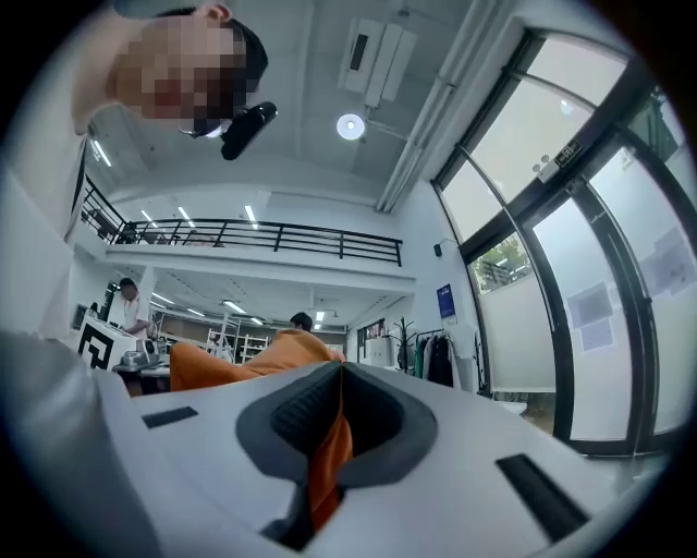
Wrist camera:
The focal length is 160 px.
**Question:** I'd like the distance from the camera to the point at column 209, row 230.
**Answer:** approximately 285.2 cm

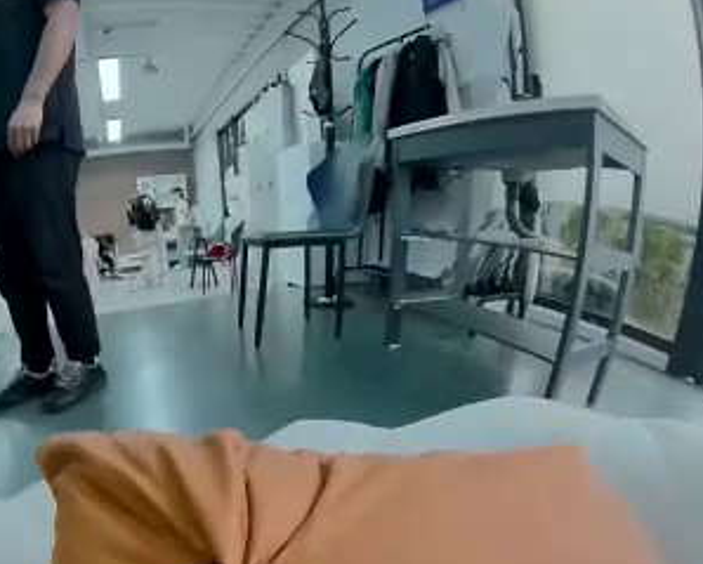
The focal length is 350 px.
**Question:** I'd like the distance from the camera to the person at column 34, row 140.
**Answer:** approximately 67.2 cm

